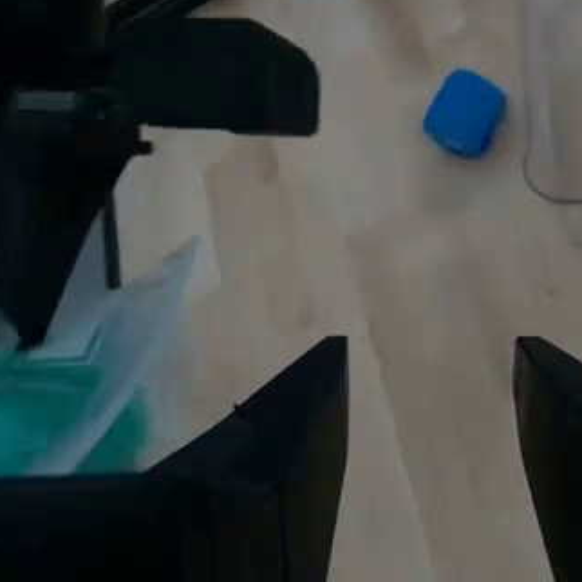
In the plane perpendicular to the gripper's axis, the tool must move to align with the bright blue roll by 2.5 inches to the right and 0.1 inches up.
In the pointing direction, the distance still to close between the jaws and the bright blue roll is 14.7 inches.
